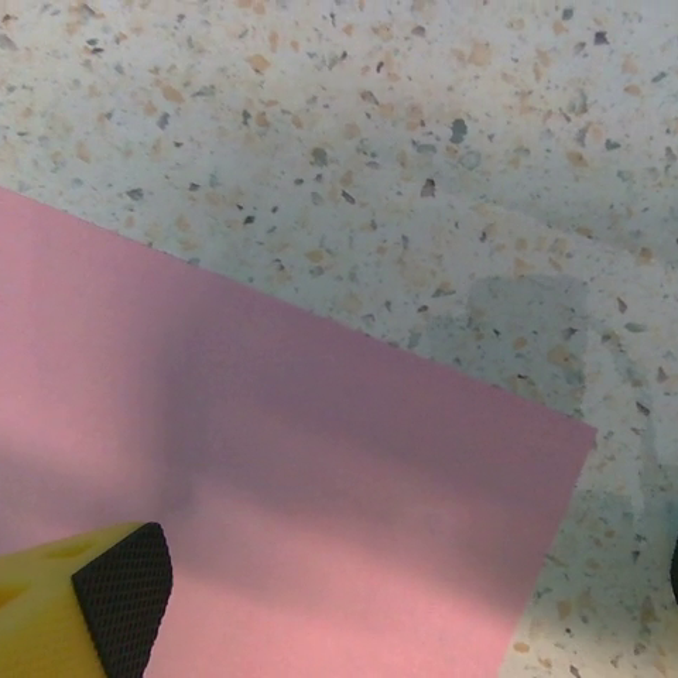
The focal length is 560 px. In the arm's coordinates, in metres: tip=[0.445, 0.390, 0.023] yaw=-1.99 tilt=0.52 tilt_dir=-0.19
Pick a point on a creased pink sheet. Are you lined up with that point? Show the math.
Creased pink sheet: pixel (359, 502)
Spot straight below the gripper: (427, 534)
Error right in the image ≈ -0.013 m
Error up in the image ≈ 0.005 m
Image right, in the arm's axes = (cos(yaw), sin(yaw)) = (cos(-1.99), sin(-1.99)) = (-0.407, -0.913)
Image up, in the arm's axes = (-sin(yaw), cos(yaw)) = (0.913, -0.407)
Move = error right · image right + error up · image up = -0.013 · (-0.407, -0.913) + 0.005 · (0.913, -0.407) = (0.010, 0.010) m
Goal = tip + move = (0.445, 0.390) + (0.010, 0.010) = (0.455, 0.400) m
Length of the move = √(0.010² + 0.010²) = 0.014 m
Lined up (within 0.02 m)? 0.014 < 0.02, so yes
